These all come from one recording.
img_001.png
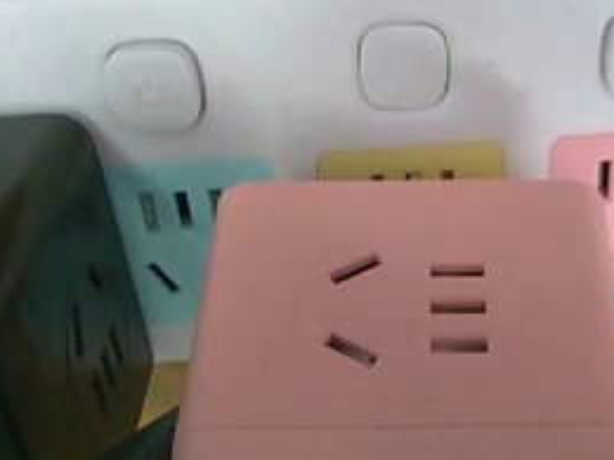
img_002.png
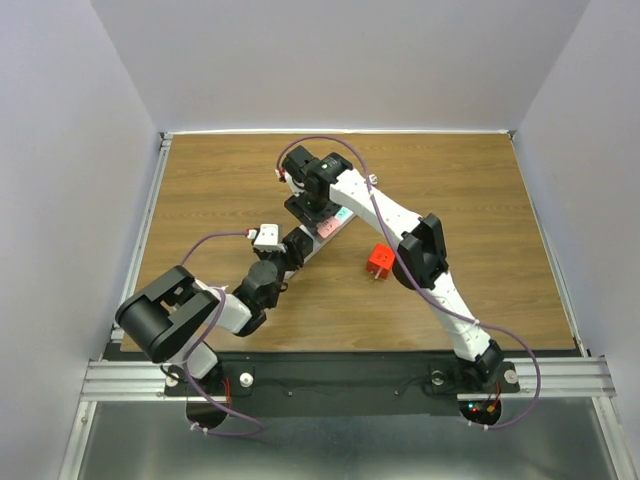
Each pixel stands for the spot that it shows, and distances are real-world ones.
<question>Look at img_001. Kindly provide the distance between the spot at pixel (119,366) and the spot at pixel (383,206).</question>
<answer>6.6 centimetres.</answer>
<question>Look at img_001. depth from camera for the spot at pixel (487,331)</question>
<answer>12.2 centimetres.</answer>
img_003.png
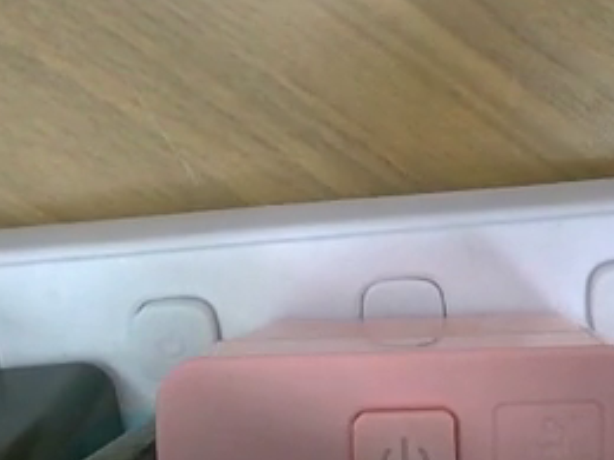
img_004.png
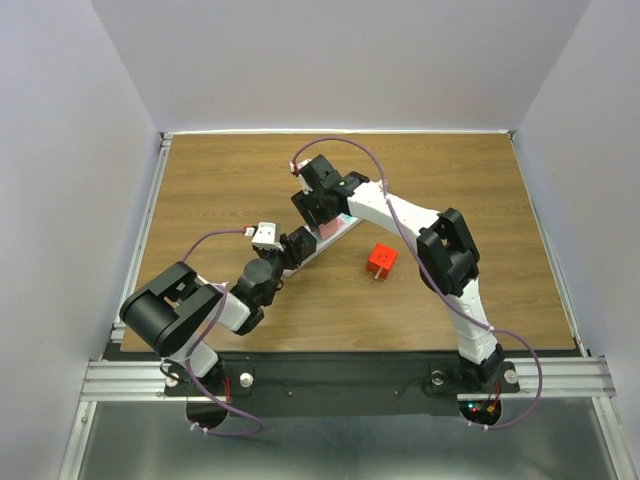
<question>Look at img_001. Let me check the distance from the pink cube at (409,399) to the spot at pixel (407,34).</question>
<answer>6.8 centimetres.</answer>
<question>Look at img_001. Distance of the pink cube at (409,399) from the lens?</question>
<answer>11.7 centimetres.</answer>
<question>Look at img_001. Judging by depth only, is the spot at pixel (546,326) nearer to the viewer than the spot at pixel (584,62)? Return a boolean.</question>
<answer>True</answer>
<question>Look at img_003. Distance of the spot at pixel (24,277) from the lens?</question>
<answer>17.9 centimetres.</answer>
